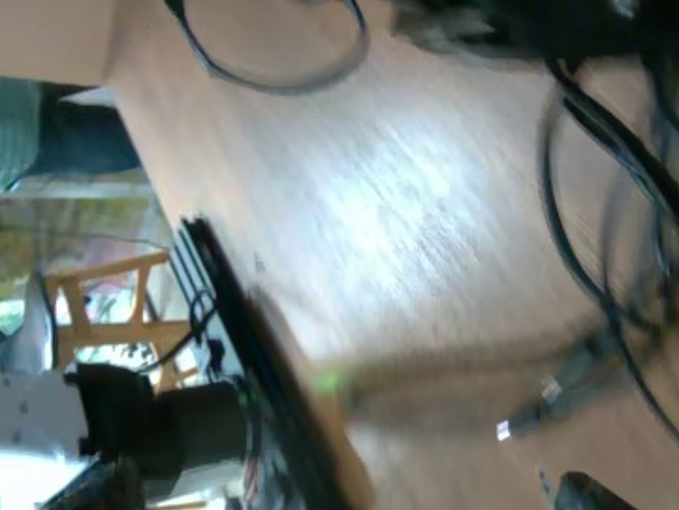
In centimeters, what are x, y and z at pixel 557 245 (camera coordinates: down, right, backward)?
(-0.4, 9.7, -26.9)

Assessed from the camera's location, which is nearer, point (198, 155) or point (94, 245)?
point (198, 155)

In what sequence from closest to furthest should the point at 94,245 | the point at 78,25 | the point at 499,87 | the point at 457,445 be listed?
the point at 499,87 < the point at 457,445 < the point at 78,25 < the point at 94,245

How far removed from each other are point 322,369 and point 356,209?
11.9 cm

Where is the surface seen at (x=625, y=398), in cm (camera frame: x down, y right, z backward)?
(5.9, 11.8, -24.6)

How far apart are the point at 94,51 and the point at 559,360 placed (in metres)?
0.720

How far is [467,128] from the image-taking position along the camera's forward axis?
30.9 centimetres

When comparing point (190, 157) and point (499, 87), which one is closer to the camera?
point (499, 87)

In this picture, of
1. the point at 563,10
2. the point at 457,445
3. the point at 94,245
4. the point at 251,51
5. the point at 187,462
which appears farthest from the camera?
the point at 94,245

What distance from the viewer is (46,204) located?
8.034ft

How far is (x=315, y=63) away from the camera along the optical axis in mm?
417

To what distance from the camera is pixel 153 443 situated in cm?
39.3

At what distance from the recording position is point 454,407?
326 mm

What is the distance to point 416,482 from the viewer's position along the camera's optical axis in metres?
0.354

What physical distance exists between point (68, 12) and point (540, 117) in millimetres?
655

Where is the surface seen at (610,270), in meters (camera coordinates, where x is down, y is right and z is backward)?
(0.006, 0.112, -0.249)

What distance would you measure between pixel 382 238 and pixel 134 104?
476mm

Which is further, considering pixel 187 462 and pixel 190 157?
pixel 190 157

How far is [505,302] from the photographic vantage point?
0.966 ft

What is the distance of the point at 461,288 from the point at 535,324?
48 millimetres

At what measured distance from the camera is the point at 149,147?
69.2cm

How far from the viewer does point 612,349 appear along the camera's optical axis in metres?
0.250

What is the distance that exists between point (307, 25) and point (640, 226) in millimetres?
275
